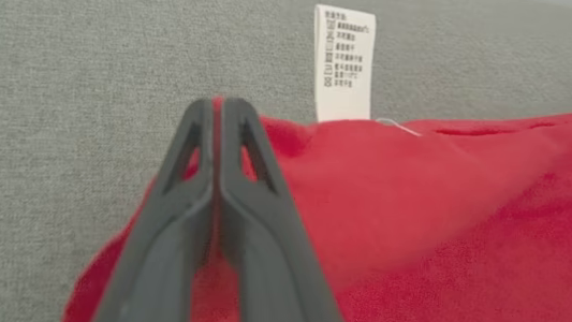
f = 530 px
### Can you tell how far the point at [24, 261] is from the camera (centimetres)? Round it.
15 cm

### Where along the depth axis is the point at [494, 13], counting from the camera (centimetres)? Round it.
38 cm

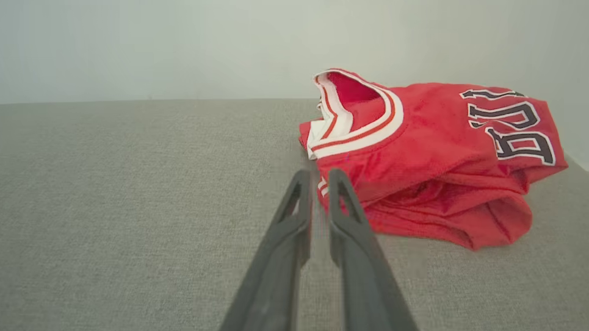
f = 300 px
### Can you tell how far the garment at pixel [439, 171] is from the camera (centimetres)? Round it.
20 cm

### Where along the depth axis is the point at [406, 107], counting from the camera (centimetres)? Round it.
25 cm

